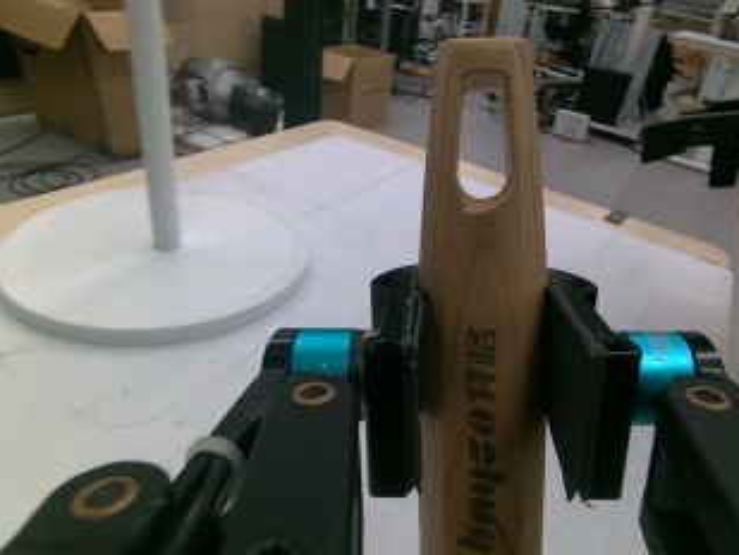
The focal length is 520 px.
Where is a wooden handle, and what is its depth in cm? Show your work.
Location: (484, 297)
Edges: (431, 306), (541, 306)
Span in the image = 541 - 431 = 110 px
Physical span ≈ 1.7 cm
Depth = focal length × physical span / span in the image = 520 × 1.7 / 110 = 8.0 cm
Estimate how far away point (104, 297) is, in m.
0.326
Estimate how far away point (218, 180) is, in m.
0.521
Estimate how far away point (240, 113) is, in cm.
238.6
